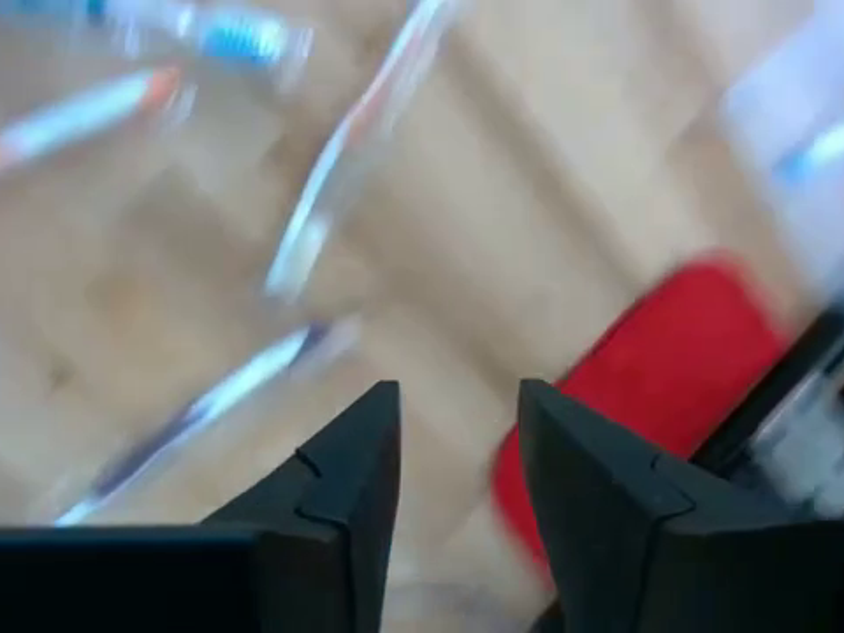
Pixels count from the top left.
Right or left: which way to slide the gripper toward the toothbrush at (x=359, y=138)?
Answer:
left
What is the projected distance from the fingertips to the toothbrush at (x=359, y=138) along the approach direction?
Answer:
15.3 centimetres
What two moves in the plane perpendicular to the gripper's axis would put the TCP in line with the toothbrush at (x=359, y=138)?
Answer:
3.5 centimetres to the left; 4.0 centimetres up
